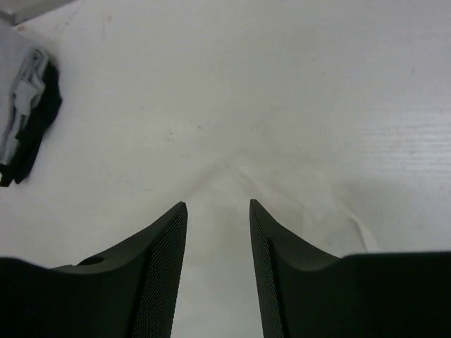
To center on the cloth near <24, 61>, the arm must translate left.
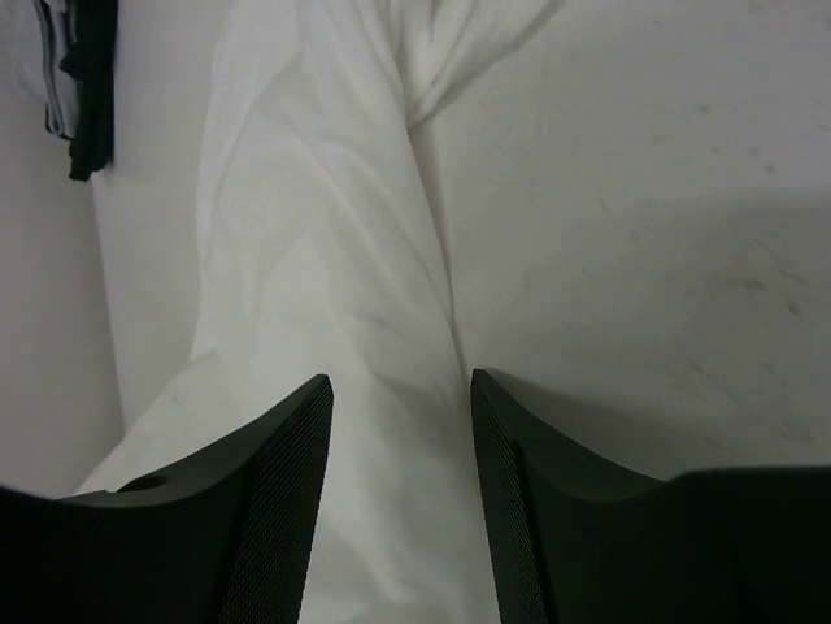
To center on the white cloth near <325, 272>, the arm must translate left.
